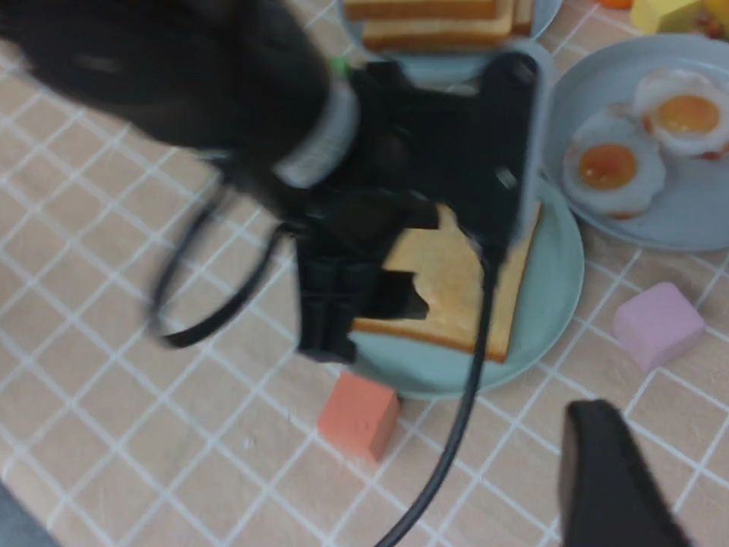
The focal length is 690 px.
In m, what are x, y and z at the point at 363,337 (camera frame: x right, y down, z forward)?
(-0.001, 0.042, 0.451)

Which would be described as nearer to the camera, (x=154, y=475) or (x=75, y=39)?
(x=75, y=39)

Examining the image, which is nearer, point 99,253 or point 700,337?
point 700,337

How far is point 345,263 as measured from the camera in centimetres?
30.4

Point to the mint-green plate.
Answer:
(547,305)

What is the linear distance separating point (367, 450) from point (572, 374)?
0.13m

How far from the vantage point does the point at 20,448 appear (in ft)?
1.50

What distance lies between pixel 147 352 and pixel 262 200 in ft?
0.79

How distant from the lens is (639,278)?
43.9 centimetres

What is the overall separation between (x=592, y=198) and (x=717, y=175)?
0.288 feet

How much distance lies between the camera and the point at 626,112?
0.49 metres

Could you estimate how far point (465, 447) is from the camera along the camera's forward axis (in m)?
0.41

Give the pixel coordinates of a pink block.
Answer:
[656, 323]

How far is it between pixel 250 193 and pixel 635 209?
0.947 feet

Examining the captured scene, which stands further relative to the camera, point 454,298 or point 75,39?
point 454,298

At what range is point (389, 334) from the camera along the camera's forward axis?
447 millimetres

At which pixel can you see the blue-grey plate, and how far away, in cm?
[706,219], 44.8 cm

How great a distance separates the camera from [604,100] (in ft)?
1.68

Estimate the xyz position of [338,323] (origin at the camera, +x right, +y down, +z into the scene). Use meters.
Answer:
(-0.012, 0.022, 0.305)

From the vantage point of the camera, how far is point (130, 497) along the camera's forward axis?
1.409 ft
